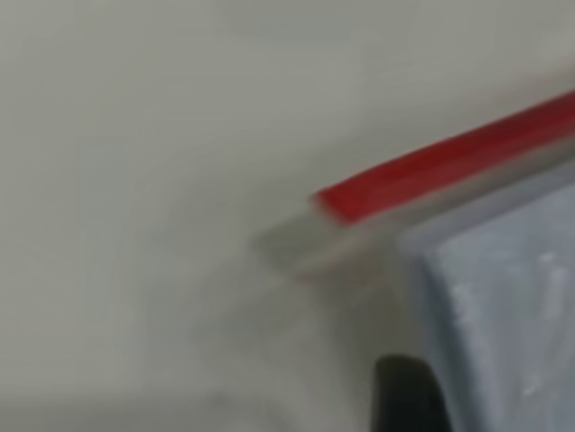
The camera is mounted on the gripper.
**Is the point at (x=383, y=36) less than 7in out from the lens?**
no

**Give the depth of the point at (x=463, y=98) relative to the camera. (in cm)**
about 21.0cm

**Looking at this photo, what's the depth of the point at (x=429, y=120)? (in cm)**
about 20.6cm

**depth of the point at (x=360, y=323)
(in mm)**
about 188mm

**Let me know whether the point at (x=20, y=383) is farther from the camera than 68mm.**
yes

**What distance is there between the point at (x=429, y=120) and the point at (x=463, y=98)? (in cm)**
about 1.1cm

